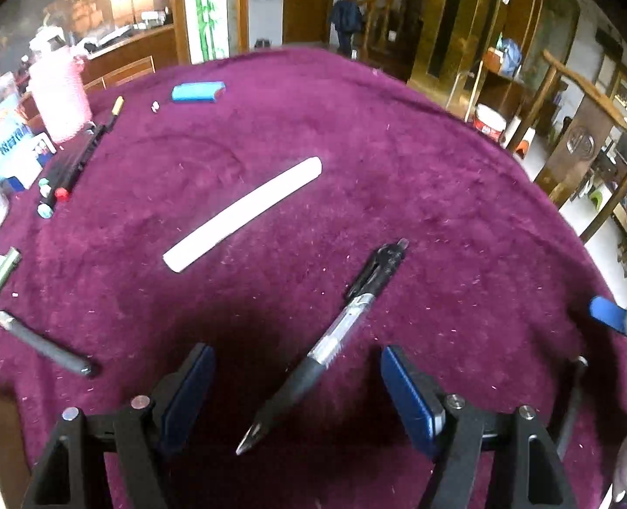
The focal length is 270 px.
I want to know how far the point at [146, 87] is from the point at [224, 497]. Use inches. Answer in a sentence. I'd say 21.6 inches.
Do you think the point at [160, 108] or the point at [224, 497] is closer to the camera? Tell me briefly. The point at [224, 497].
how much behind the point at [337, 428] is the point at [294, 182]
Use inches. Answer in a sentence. My estimate is 3.1 inches.
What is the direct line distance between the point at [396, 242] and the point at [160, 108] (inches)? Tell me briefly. Estimated: 13.1 inches.
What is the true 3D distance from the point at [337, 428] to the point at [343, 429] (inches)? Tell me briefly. Estimated: 0.1 inches.
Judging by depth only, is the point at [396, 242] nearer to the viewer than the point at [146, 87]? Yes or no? yes
